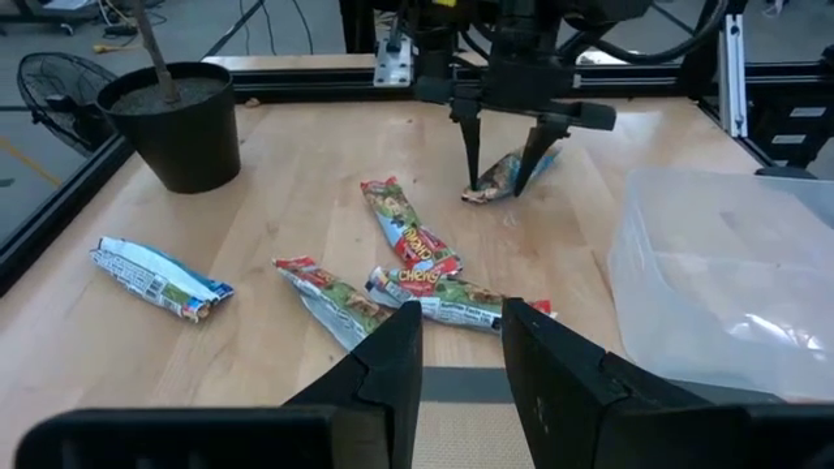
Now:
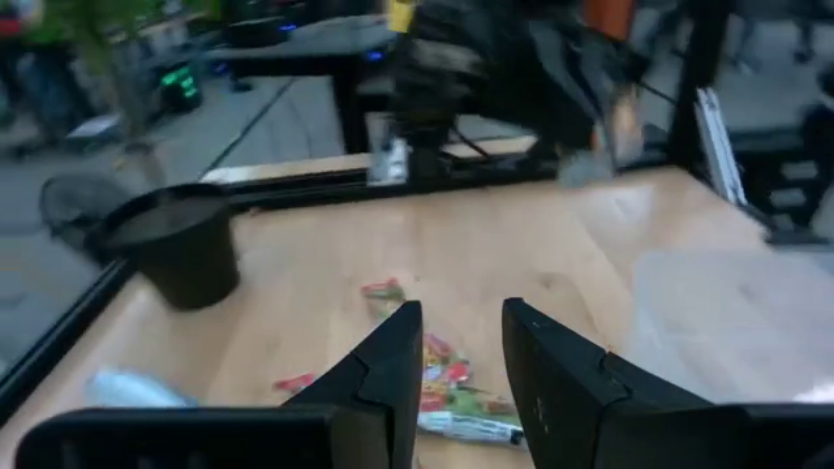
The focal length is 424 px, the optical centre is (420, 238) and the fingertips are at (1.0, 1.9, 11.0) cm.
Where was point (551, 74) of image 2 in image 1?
out of view
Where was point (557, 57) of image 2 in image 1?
out of view
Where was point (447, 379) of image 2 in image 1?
[438, 271]
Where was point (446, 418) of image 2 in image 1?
[434, 304]
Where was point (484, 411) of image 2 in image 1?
[470, 299]
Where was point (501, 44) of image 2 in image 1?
out of view
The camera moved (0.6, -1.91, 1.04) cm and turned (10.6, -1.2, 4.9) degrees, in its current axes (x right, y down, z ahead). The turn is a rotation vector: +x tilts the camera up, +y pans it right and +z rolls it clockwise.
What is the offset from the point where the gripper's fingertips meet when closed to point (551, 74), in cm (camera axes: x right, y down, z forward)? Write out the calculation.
In image 1: out of view, so can't triangulate
Depth: about 22.9 cm
Right of the camera = (x - centre x) * depth / focal length = (551 - 420) * 22.9 / 424 = 7.1 cm
Down from the camera = (y - centre y) * depth / focal length = (74 - 238) * 22.9 / 424 = -8.9 cm
From the fingertips = (right, down, depth) - fingertips = (7.1, -8.9, 22.9) - (1.0, 1.9, 11.0) = (6.1, -10.8, 11.9) cm
Would closing now pinch that exact spot? no
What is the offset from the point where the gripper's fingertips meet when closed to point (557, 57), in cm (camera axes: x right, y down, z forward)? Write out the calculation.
In image 1: out of view, so can't triangulate
Depth: about 23.7 cm
Right of the camera = (x - centre x) * depth / focal length = (557 - 420) * 23.7 / 424 = 7.7 cm
Down from the camera = (y - centre y) * depth / focal length = (57 - 238) * 23.7 / 424 = -10.1 cm
From the fingertips = (right, down, depth) - fingertips = (7.7, -10.1, 23.7) - (1.0, 1.9, 11.0) = (6.7, -12.0, 12.7) cm
Would closing now pinch that exact spot? no
